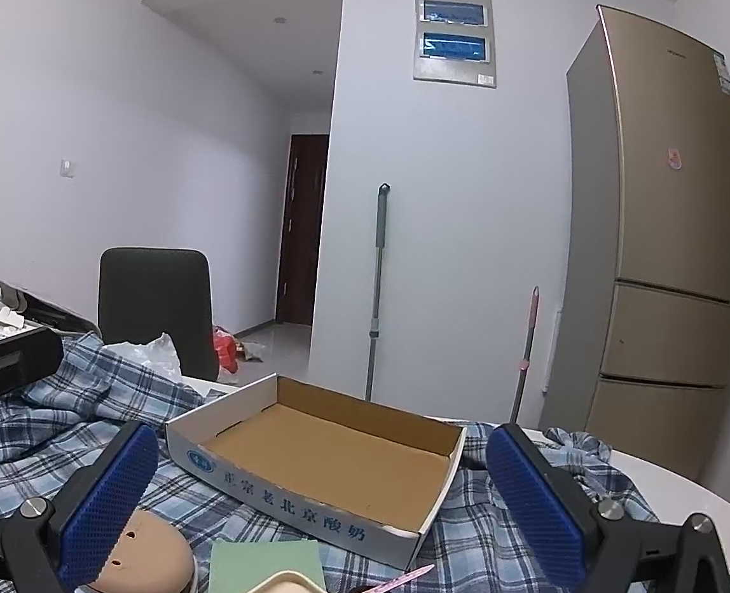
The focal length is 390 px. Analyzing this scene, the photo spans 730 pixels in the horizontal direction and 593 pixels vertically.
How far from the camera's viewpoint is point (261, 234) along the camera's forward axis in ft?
12.518

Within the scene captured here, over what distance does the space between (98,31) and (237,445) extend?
2222 millimetres

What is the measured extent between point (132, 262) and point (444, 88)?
4.175 ft

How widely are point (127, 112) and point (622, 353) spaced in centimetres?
251.0

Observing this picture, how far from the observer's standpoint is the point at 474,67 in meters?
1.315

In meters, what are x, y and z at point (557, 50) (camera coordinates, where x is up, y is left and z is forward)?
(1.005, -0.825, 1.232)

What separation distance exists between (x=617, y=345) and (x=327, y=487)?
89.1cm

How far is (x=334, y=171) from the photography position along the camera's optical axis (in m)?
1.467

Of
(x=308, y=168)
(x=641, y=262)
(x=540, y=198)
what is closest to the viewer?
(x=641, y=262)

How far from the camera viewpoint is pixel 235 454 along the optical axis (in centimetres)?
34.7

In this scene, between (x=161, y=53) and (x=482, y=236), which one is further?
(x=161, y=53)

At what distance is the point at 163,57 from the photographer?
6.279 ft

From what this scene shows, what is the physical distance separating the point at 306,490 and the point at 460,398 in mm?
1230

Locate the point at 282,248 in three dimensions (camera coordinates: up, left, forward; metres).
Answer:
(0.545, 0.922, 4.293)

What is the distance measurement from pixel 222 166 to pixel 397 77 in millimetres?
1995

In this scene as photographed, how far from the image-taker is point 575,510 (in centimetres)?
6.7

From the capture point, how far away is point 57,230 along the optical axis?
4.716ft

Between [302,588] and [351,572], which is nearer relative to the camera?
[302,588]

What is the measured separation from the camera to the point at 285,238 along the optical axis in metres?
4.278

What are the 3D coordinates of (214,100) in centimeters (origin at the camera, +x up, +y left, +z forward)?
(154.4, 112.3, 260.8)

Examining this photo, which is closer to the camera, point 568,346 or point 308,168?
point 568,346

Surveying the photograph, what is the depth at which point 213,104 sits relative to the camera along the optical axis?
259.9 centimetres

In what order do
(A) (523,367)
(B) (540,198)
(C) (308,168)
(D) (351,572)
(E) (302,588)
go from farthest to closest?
(C) (308,168)
(B) (540,198)
(A) (523,367)
(D) (351,572)
(E) (302,588)
